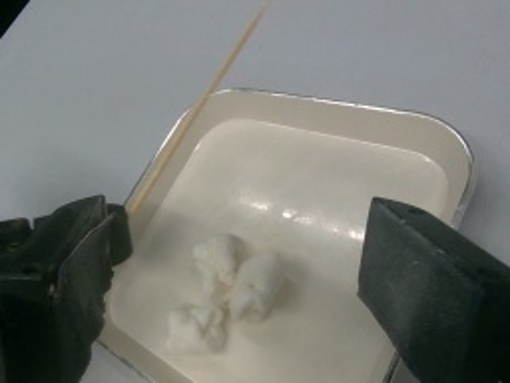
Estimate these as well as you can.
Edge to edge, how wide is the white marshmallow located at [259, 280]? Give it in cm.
About 1.8 centimeters.

